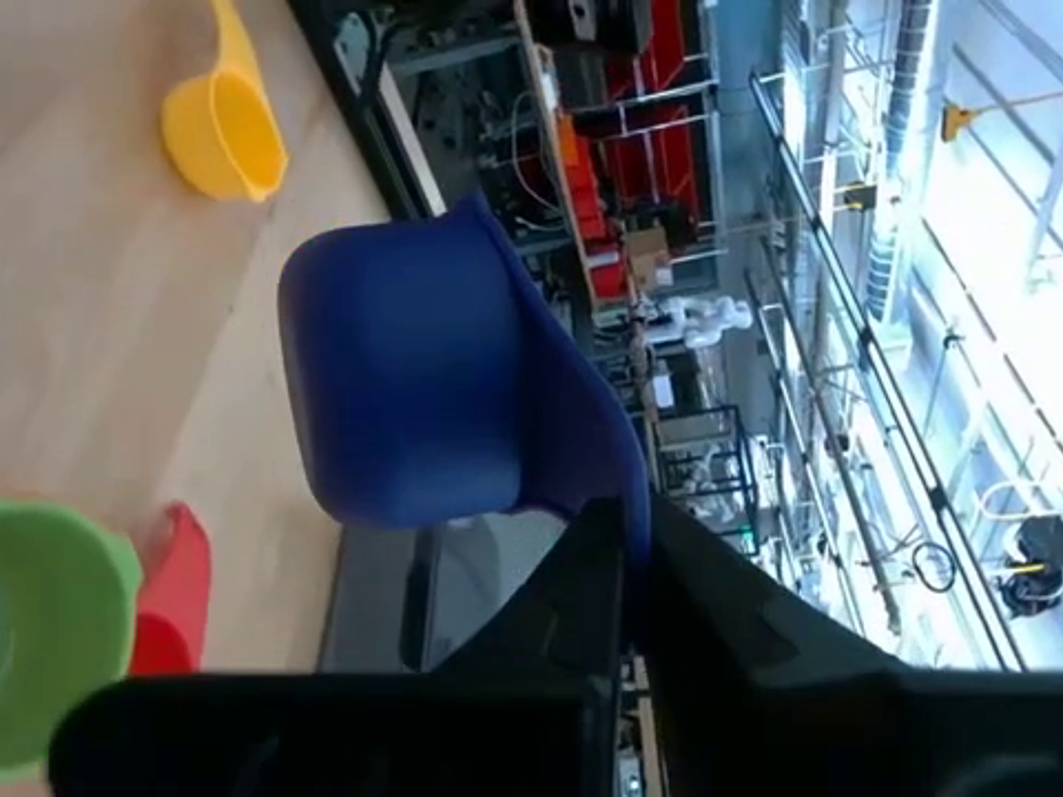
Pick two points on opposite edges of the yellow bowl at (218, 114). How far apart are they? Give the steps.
Actual size ≈ 6.4 cm
Opposite edges: (161, 125), (264, 92)
Apparent size = sqrt((264 - 161)^2 + (125 - 92)^2) = 108 px
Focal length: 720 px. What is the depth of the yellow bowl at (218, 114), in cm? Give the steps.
Distance from the camera = focal length * actual size / apparent size = 720 * 6.4 / 108 = 42.7 cm
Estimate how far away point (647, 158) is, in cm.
453.9
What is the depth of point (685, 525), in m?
0.093
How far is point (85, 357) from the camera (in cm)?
31.3
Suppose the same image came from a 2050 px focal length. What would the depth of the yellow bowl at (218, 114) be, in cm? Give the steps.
Distance from the camera = focal length * actual size / apparent size = 2050 * 6.4 / 108 = 121.5 cm
